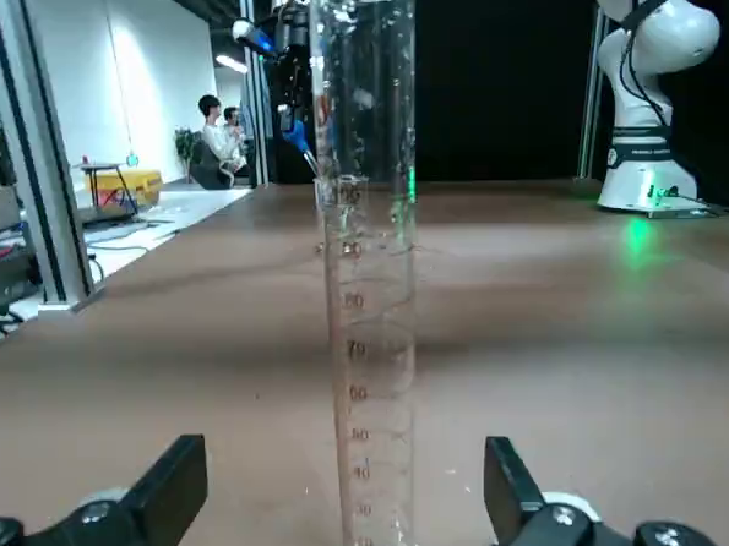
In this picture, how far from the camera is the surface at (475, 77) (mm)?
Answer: 1640 millimetres
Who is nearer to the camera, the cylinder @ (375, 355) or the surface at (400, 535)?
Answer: the cylinder @ (375, 355)
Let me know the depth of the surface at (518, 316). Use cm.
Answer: 51.1 centimetres
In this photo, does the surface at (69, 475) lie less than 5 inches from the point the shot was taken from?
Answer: no
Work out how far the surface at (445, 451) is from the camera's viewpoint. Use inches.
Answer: 11.9 inches
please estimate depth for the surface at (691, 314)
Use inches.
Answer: 19.6 inches
